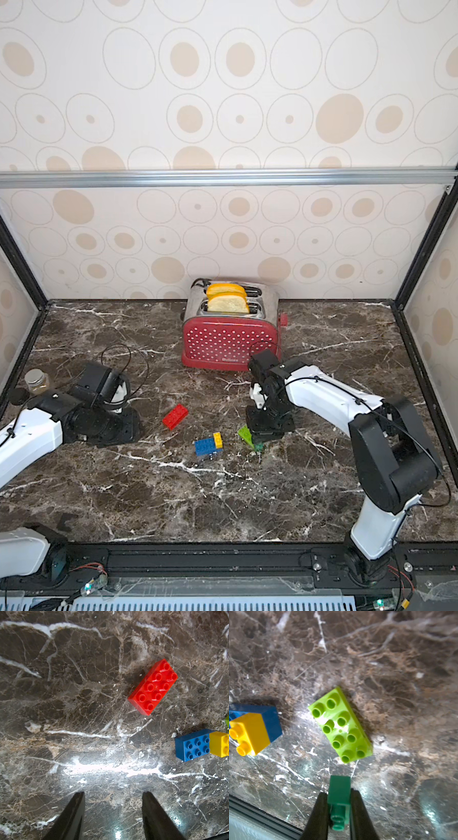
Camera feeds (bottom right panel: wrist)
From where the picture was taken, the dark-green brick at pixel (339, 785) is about 0.091 metres away.
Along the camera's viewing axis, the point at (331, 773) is 0.155 metres out.
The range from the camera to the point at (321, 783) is 0.168 metres.
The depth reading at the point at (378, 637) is 0.087 metres.
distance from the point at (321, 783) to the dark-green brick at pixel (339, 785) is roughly 0.087 metres
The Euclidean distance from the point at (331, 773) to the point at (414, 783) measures 0.089 metres.
